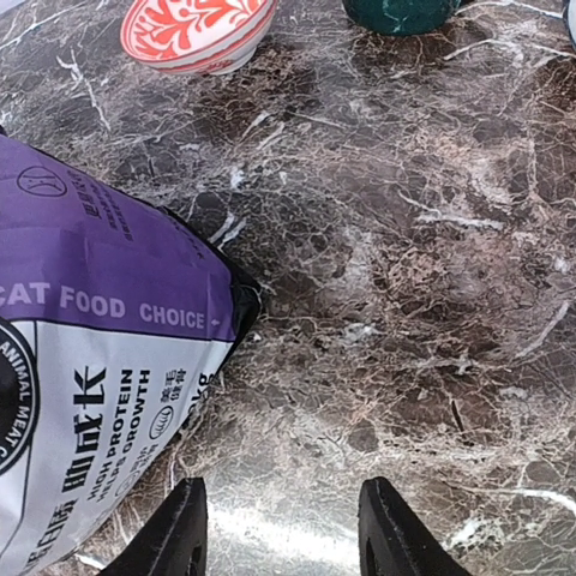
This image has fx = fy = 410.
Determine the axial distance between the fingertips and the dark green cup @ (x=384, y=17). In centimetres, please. I'd say 21.5 cm.
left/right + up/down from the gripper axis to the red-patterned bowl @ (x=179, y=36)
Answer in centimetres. Shift 8.0 cm to the left and 14.6 cm up.
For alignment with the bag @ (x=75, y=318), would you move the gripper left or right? Pretty sure it's left.
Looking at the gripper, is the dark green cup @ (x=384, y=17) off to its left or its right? Looks like right.
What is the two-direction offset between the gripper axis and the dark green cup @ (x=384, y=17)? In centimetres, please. To center the dark green cup @ (x=384, y=17) on the tool axis, the gripper moves 6.6 cm to the right and 15.1 cm up.
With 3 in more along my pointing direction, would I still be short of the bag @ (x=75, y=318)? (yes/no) No.
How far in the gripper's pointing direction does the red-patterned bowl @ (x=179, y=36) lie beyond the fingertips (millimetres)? Around 262 mm forward.
